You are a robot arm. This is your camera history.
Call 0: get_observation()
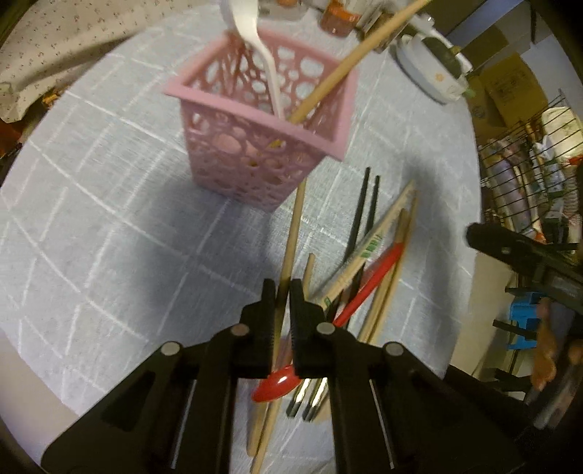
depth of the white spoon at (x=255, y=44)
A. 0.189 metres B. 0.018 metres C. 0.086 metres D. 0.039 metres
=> C.
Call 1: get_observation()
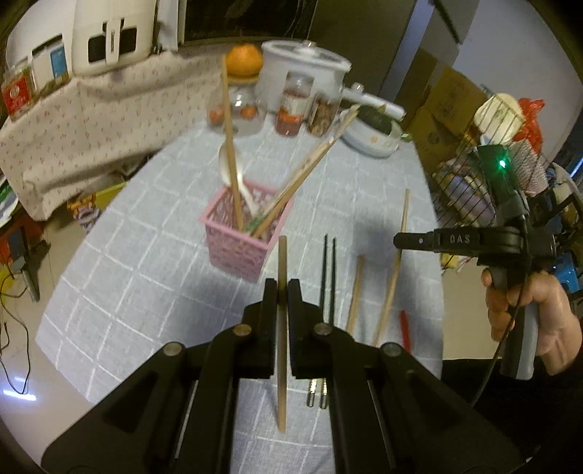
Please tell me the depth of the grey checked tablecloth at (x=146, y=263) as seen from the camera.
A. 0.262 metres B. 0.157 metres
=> A.
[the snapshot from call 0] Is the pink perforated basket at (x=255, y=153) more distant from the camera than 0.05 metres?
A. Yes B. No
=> A.
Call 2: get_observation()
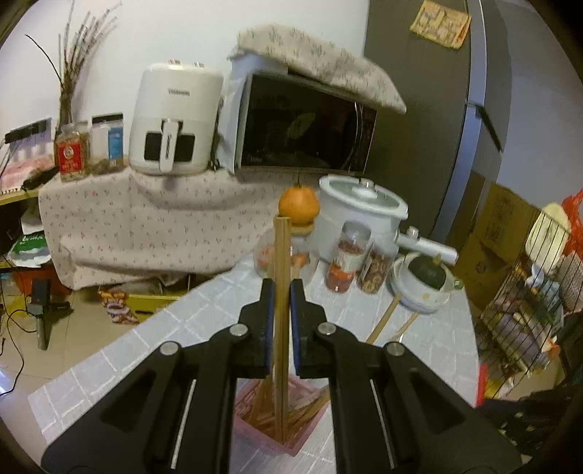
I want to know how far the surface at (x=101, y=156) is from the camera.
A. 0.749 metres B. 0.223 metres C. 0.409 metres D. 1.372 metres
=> C.
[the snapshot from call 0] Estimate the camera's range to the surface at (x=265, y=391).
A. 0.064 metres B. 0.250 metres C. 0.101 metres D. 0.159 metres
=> C.
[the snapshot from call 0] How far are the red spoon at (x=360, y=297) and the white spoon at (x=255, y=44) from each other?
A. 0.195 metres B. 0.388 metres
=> A.
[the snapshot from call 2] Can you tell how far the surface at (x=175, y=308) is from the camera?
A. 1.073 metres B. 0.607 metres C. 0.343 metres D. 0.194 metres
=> C.
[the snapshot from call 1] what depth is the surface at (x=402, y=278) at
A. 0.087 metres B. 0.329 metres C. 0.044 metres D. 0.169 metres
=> B.
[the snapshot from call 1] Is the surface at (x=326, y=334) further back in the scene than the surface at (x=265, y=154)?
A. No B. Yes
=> A.
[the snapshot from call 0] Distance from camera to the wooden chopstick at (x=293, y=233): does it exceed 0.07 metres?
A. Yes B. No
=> A.
